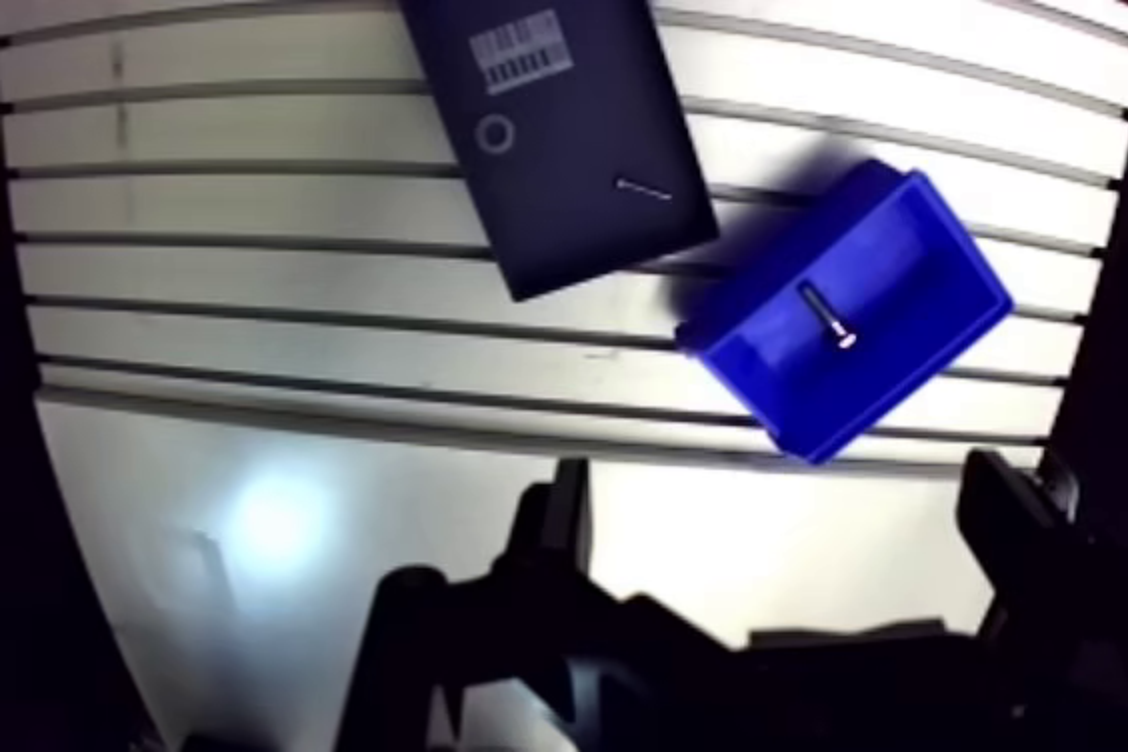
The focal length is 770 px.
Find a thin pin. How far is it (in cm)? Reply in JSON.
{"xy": [643, 189], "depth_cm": 42.9}
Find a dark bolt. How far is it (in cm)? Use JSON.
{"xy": [829, 321], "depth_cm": 46.6}
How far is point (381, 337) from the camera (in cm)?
47.8
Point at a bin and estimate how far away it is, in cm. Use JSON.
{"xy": [761, 381], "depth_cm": 47.8}
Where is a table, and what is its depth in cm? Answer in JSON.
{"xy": [301, 401], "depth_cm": 49.9}
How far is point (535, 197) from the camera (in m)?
0.434
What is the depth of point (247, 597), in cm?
56.1
